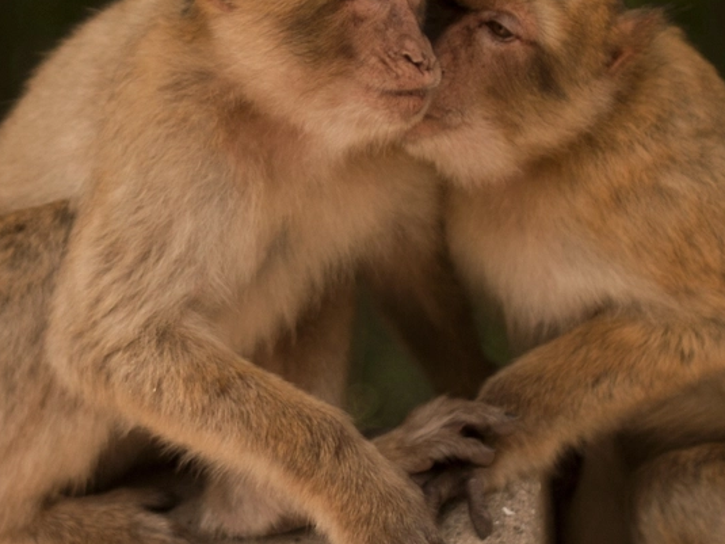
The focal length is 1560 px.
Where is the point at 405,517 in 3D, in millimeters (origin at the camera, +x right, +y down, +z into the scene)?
(81, 457, 2930)

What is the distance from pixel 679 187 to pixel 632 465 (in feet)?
2.71

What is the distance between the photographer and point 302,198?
3.21 metres

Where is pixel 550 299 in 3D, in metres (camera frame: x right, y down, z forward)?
(0.41, 0.06, 3.36)

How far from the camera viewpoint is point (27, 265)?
327 centimetres

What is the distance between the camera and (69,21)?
17.4 ft

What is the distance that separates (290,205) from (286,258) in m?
0.13

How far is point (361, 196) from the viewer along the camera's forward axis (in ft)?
10.7

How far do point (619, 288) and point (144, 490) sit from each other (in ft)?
3.84

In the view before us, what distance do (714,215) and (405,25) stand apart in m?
0.81

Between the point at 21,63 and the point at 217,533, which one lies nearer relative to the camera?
the point at 217,533

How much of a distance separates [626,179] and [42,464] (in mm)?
1352

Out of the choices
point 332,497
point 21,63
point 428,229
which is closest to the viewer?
point 332,497

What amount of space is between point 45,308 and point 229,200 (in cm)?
46

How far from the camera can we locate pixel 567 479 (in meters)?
3.79

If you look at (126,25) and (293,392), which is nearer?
(293,392)

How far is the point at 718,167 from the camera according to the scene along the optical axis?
327cm

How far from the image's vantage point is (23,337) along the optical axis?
3.23m

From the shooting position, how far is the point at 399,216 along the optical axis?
3361 millimetres

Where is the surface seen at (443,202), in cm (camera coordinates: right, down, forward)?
(18, -15, 342)

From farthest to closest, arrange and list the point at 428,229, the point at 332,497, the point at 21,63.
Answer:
the point at 21,63
the point at 428,229
the point at 332,497

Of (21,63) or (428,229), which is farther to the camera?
(21,63)

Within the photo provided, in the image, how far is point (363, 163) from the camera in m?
3.22
